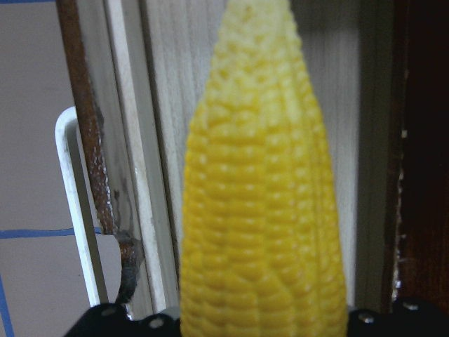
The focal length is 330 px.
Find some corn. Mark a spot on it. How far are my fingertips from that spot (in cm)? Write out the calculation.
Where the fingertips would meet: pixel (251, 286), depth ≈ 16.0 cm
Corn: pixel (262, 269), depth ≈ 9.8 cm
Ahead = object depth - fingertip depth = 9.8 - 16.0 = -6.2 cm
Right of the fingertips ≈ -0.2 cm
Down from the fingertips ≈ -2.7 cm
Total distance = sqrt(ahead^2 + right^2 + down^2) = sqrt((-6.2)^2 + (-0.2)^2 + (-2.7)^2) = 6.8 cm
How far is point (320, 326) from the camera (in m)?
0.105
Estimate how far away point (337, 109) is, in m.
0.195
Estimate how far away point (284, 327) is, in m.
0.100
